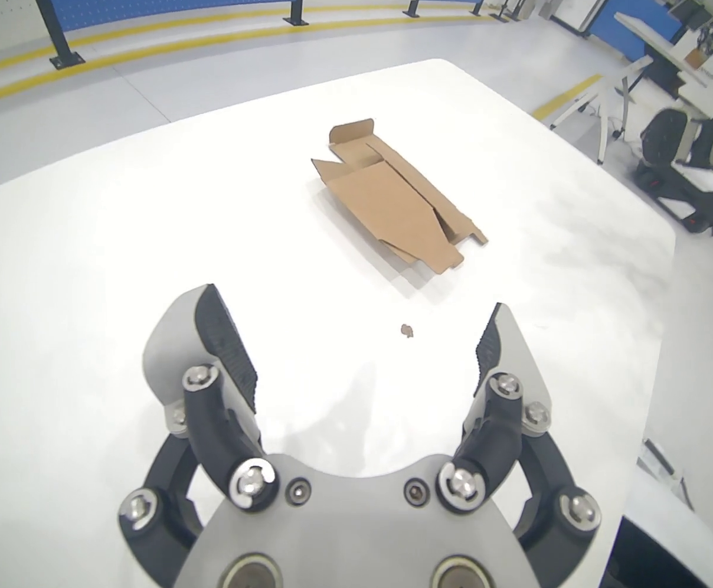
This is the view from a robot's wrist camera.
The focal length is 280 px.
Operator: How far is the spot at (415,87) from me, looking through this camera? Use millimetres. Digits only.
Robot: 491
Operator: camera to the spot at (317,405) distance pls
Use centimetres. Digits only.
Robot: 20.3
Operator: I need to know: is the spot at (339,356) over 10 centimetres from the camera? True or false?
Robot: true
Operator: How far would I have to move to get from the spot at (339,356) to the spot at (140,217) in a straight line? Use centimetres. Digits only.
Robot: 20.7
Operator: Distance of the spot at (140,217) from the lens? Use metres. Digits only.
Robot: 0.235
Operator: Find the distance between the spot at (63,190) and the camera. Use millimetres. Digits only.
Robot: 226
